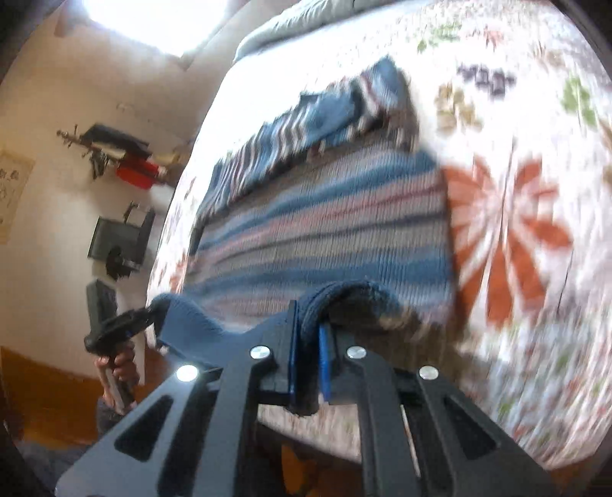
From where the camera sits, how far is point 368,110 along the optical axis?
24.8cm

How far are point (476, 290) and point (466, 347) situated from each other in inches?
1.90

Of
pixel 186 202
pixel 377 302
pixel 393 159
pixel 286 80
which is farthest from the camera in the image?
pixel 186 202

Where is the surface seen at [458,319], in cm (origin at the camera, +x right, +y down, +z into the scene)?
(12.5, 5.7, 16.0)

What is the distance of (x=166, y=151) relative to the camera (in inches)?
89.32

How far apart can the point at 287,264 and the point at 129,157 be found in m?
2.28

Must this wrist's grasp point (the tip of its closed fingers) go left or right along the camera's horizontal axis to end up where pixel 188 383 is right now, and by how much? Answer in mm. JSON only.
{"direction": "left", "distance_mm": 39}

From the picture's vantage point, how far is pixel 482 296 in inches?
5.94

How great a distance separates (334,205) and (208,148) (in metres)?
0.77

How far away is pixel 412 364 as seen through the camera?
0.17 m

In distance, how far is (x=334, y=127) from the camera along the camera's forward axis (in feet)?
0.94

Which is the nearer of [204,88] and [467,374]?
[467,374]

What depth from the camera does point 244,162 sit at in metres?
0.42

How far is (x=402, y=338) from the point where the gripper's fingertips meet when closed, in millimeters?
104

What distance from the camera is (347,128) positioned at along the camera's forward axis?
0.27 m

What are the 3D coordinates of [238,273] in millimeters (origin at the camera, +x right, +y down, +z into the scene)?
(-110, 35, 363)

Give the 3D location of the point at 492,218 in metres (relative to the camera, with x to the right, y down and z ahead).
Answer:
(0.160, -0.028, 0.155)

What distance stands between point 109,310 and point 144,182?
2.26m

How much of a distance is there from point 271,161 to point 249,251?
148 millimetres

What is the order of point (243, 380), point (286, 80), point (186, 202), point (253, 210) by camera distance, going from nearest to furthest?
point (243, 380) → point (253, 210) → point (286, 80) → point (186, 202)

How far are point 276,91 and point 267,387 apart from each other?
0.76m

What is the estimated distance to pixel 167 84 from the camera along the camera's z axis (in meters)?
1.64

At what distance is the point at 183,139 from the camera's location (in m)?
2.42

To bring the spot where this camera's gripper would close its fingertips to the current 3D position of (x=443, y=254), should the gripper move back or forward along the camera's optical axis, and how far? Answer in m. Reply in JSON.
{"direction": "forward", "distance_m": 0.038}

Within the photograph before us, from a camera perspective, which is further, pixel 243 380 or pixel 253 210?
pixel 253 210

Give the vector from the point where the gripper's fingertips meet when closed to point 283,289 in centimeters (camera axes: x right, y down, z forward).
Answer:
(-3.2, 1.2, 16.0)

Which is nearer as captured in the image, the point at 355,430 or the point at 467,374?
the point at 467,374
